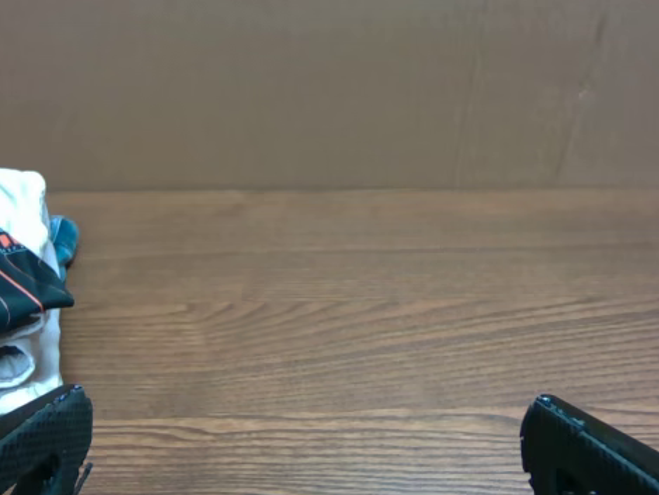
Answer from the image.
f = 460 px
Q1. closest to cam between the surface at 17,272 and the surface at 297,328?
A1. surface at 17,272

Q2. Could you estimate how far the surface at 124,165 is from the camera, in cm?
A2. 58.8

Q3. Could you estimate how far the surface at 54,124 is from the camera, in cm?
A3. 55.6

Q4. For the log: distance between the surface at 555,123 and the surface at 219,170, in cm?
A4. 44.1

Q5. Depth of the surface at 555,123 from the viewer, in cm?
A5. 59.9

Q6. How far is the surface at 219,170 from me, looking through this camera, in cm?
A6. 60.1

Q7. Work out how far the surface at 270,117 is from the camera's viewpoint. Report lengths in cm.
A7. 57.0

